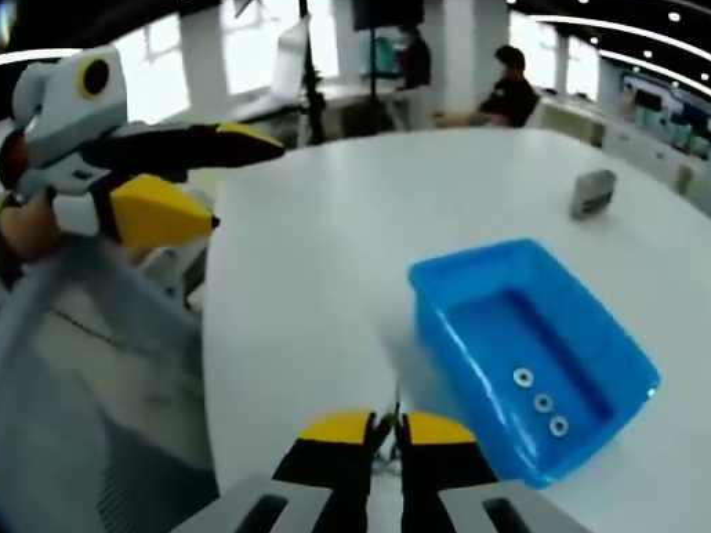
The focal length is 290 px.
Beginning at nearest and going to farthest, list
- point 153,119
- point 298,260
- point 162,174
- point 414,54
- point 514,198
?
point 162,174 → point 298,260 → point 514,198 → point 414,54 → point 153,119

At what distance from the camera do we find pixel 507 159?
1.815 ft

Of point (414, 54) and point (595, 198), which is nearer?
point (595, 198)

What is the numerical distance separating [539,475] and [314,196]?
43.5 cm

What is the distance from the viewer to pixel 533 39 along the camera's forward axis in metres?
3.142

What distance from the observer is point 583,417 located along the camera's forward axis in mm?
140

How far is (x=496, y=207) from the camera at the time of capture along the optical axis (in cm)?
37.9

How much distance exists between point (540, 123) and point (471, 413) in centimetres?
307.1

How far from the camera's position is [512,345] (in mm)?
201

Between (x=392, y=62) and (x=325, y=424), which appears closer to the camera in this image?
(x=325, y=424)

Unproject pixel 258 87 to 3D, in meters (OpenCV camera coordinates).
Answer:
(-1.335, -2.348, 3.217)

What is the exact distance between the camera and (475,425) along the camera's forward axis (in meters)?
0.152

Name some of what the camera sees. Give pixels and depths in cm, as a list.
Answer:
- white tabletop [340, 234]: 35.1 cm
- blue container [492, 316]: 22.6 cm

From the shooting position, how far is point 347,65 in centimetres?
340.9

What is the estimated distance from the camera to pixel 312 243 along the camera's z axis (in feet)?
1.113

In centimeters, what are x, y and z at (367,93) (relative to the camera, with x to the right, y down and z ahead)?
(6.1, -122.5, 181.6)

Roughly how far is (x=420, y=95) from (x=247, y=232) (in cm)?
219.6

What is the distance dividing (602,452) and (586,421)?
2.9cm
